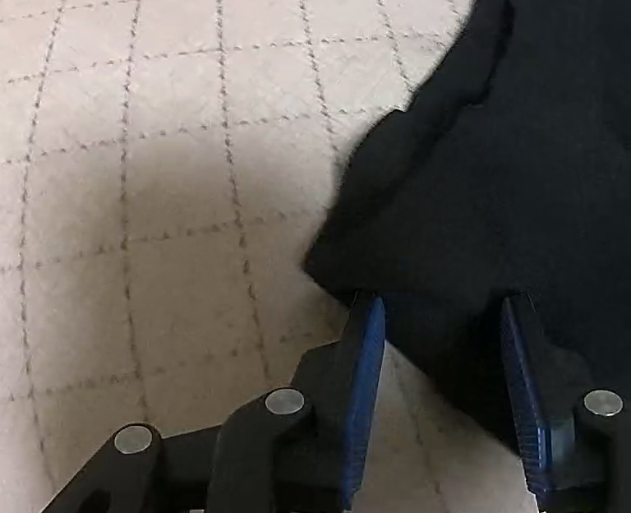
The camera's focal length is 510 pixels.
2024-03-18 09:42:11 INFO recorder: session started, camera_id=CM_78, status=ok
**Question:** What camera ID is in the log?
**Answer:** The camera ID in the log is CM_78.

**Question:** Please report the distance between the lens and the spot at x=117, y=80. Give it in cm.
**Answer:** 15.8 cm

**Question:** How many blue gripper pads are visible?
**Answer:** There are two blue gripper pads visible.

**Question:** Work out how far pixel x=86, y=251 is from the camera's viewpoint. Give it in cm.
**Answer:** 13.4 cm

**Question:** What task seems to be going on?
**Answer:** The gripper seems to be handling a piece of black fabric, perhaps to pick it up or fold it.

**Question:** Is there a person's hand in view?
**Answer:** No, there is no person's hand in view.

